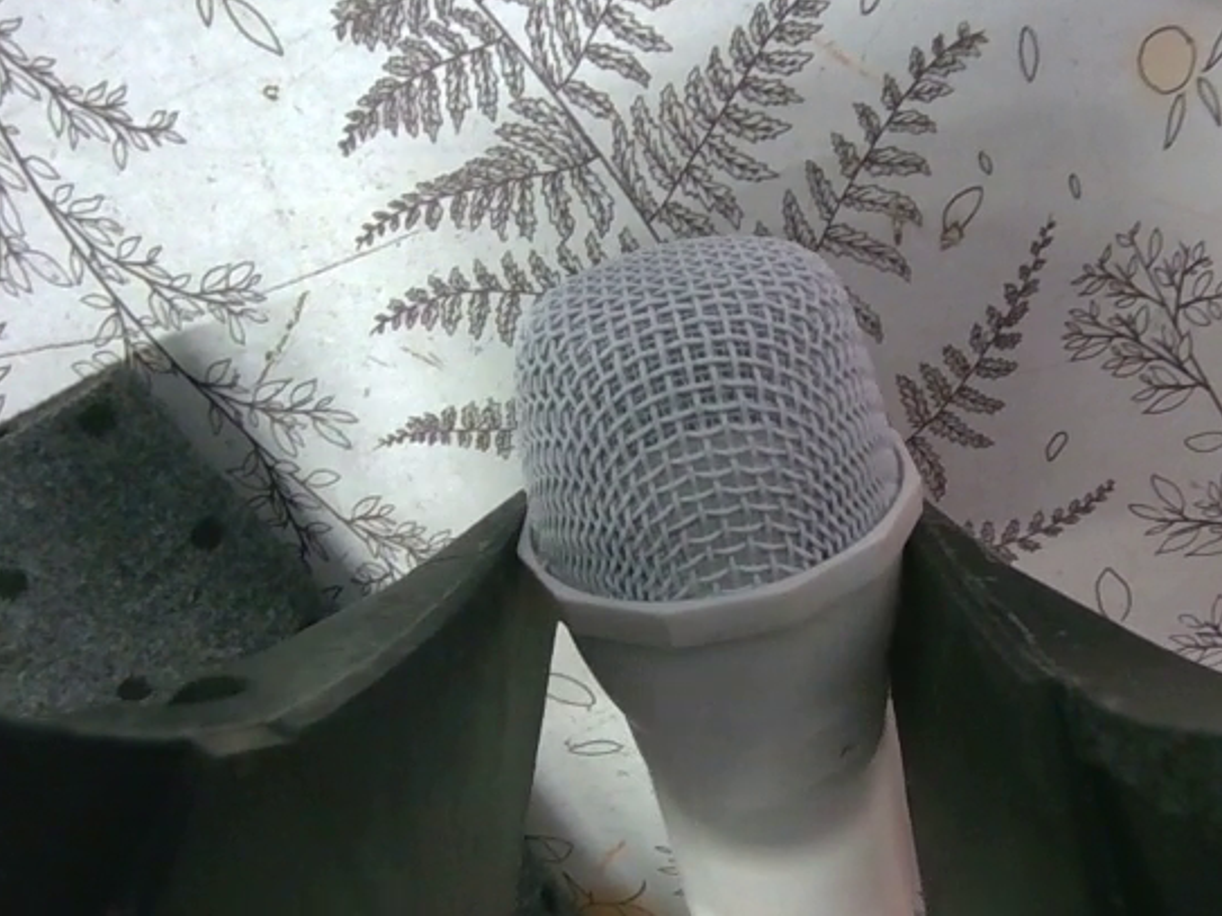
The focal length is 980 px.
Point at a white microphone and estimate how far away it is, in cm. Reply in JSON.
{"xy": [716, 464], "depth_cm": 10.8}
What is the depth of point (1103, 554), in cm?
15.6
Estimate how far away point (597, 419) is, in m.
0.111
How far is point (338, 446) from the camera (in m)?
0.146
